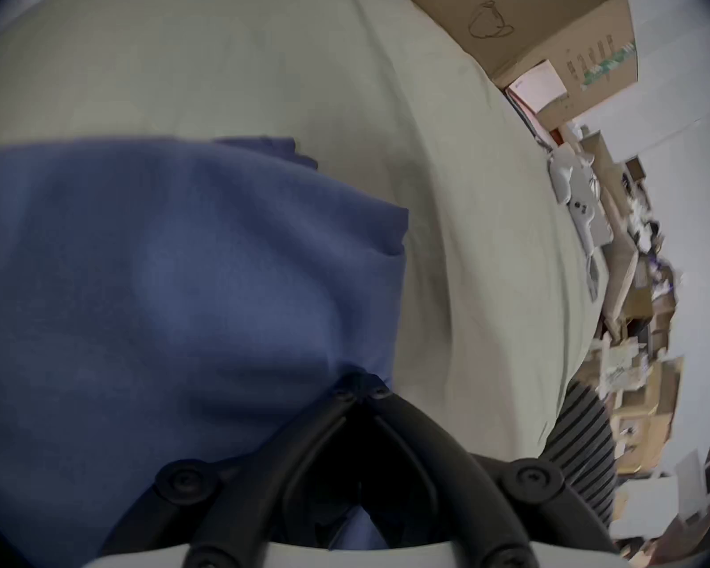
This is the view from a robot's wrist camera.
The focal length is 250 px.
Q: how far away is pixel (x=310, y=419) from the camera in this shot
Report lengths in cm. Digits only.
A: 7.5
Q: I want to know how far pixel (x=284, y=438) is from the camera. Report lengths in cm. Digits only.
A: 6.6
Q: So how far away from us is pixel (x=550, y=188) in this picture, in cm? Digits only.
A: 33.0
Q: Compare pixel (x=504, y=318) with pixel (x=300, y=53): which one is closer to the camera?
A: pixel (x=300, y=53)
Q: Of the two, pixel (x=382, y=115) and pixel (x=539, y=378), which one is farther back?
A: pixel (x=539, y=378)
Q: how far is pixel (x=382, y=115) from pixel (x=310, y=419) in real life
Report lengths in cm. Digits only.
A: 16.5
